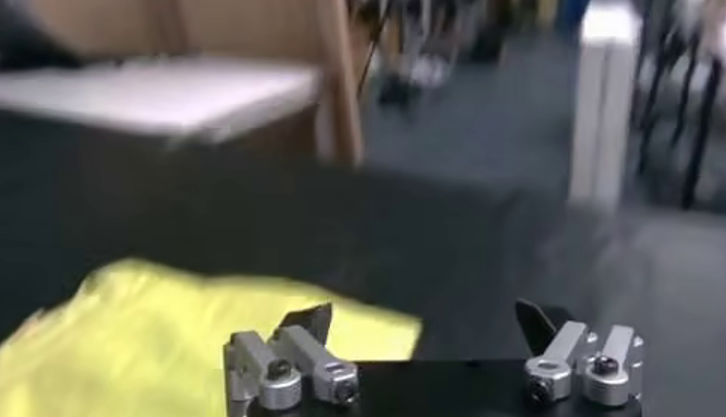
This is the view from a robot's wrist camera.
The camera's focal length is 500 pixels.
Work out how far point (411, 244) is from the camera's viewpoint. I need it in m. 0.390 m
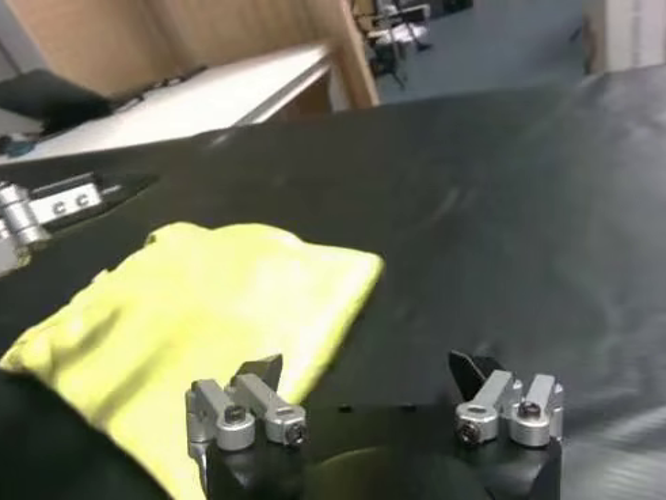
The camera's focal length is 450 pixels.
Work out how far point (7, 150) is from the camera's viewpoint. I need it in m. 1.461 m
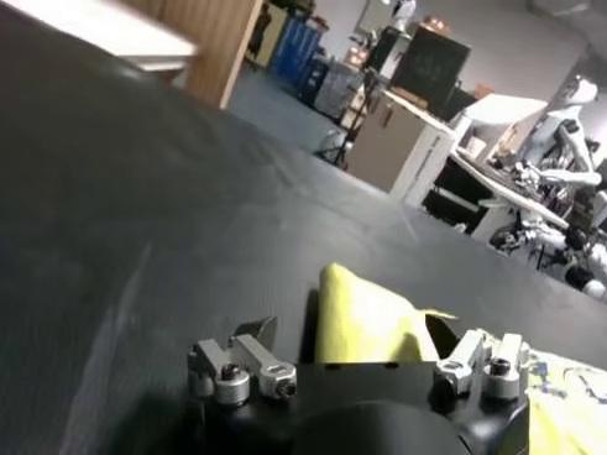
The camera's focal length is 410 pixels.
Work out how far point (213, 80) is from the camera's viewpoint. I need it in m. 1.055 m
